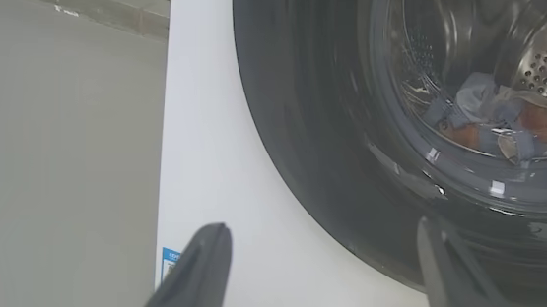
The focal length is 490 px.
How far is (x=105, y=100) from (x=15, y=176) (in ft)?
0.803

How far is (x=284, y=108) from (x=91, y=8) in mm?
979

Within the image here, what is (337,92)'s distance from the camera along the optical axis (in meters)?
0.360

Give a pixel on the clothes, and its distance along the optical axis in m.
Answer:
(506, 124), 0.447 m

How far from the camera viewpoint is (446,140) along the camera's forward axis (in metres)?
0.434

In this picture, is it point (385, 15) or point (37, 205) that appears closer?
point (385, 15)

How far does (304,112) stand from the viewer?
36.0cm

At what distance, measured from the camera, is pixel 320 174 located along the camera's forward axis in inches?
15.04

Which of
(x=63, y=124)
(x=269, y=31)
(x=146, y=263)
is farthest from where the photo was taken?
(x=63, y=124)

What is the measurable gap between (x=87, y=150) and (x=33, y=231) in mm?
195

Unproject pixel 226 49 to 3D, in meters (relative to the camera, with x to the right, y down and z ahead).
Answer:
(-0.036, -0.081, 0.381)

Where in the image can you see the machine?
(320, 232)

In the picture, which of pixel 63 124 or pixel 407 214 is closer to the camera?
pixel 407 214

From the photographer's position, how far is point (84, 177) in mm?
787

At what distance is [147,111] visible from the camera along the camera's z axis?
0.959 meters

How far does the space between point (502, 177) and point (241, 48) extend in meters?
0.256

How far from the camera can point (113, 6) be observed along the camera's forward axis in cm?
116.9

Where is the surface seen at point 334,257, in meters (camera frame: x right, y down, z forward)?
(0.061, 0.102, 0.466)

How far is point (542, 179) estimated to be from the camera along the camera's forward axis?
40.0 cm
